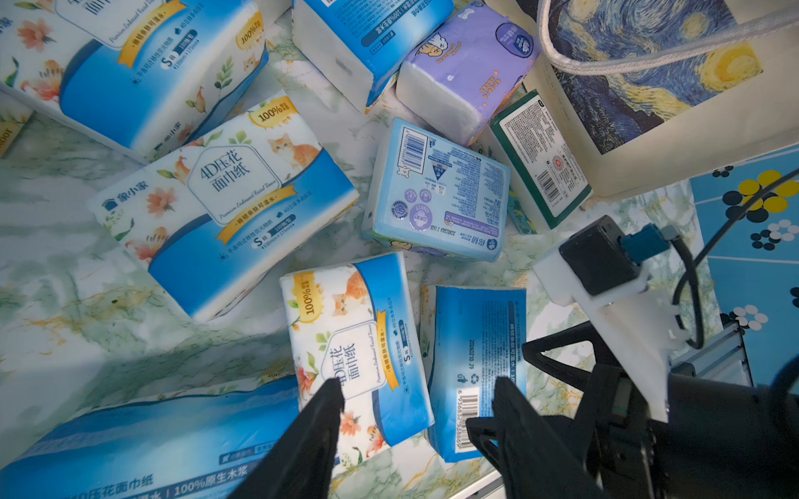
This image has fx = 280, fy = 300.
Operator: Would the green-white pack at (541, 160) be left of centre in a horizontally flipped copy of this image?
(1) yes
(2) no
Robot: 1
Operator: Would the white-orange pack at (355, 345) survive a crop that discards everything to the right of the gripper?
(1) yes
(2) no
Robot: 1
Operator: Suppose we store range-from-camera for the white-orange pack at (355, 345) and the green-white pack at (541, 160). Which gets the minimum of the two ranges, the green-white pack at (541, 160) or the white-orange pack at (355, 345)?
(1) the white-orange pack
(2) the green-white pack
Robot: 1
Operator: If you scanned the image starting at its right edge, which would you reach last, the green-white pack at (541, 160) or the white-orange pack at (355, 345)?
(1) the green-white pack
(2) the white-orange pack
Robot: 2
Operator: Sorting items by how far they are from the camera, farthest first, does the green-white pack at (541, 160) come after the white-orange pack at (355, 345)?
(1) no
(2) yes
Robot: 1
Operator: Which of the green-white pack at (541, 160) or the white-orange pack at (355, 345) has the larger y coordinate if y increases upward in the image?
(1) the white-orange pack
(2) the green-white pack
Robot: 2
